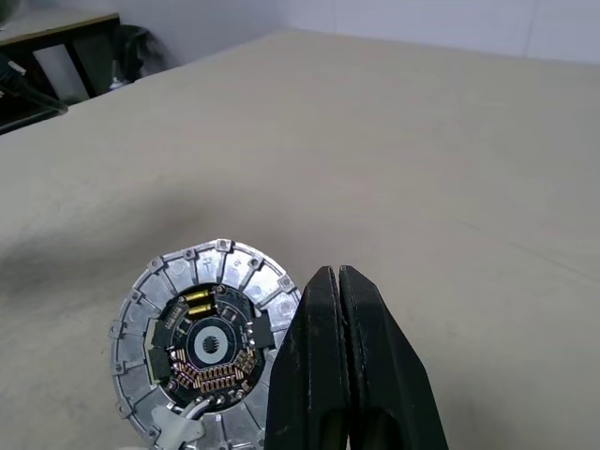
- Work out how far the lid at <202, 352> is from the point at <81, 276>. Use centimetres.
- The distance is about 18.2 cm.
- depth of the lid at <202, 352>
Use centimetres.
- Maybe 16.0 cm.
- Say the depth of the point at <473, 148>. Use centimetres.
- Its depth is about 35.8 cm.
